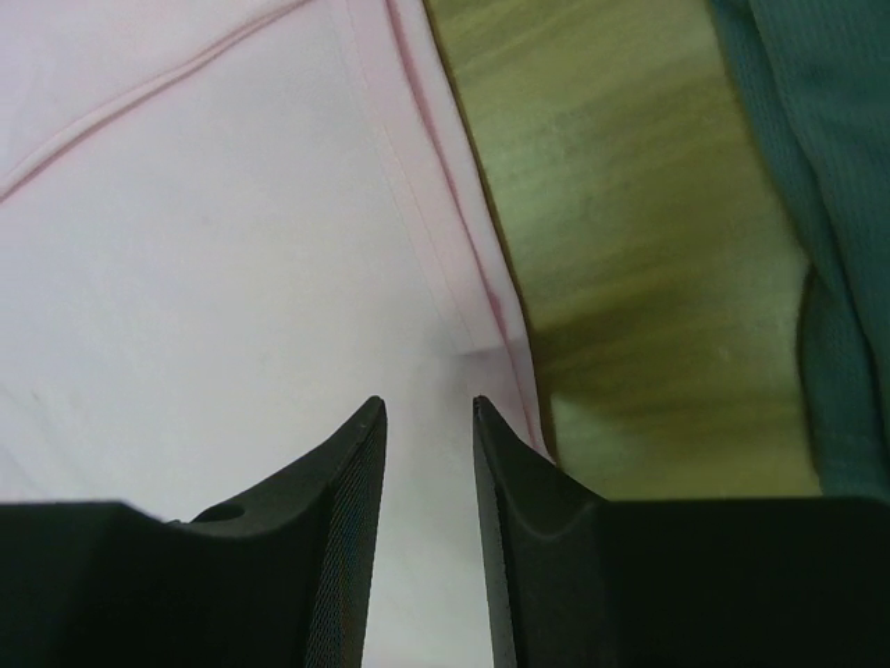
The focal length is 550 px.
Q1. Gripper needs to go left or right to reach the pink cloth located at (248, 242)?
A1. Left, that's it.

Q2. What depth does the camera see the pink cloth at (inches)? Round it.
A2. I'd estimate 7in.

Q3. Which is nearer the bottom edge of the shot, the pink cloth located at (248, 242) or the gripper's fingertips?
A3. The gripper's fingertips are nearer the bottom of the shot than the pink cloth located at (248, 242).

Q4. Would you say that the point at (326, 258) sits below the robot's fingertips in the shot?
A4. No.

